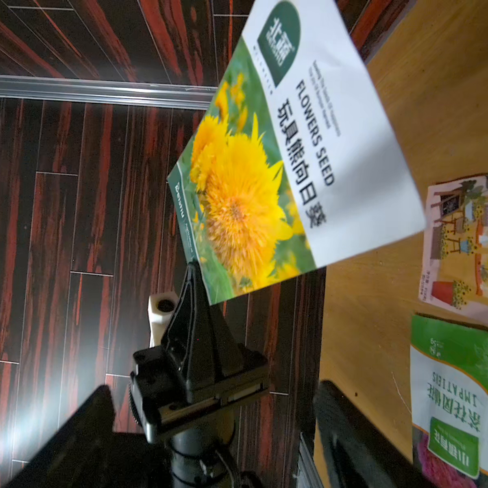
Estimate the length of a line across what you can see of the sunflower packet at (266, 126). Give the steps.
Actual span ≈ 11.2 cm
Endpoints: (237, 43), (317, 267)
Apparent span = √((317 - 237)² + (267 - 43)²) = 238 px
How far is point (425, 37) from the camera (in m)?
0.32
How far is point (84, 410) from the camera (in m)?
0.08
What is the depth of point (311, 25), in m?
0.10
